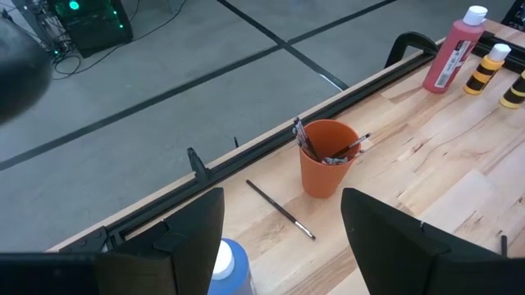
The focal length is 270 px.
[request] Is the blue bottle at (230, 283) left or right of the gripper, and by how much? Tell me briefly.
[reply] Roughly 38 millimetres left for the blue bottle at (230, 283).
[request] Looking down the gripper's axis, how far ahead of the tips is the blue bottle at (230, 283)? Tell me briefly.
[reply] 74 millimetres ahead.
[request] How far must the end effector move forward until its tips are level with the orange cup at (332, 135)? Tell me briefly.
[reply] The orange cup at (332, 135) is 273 millimetres ahead.
[request] What lateral offset do the fingertips have to make up to be aligned with the orange cup at (332, 135)? Tell me briefly.
[reply] That's 88 millimetres right.
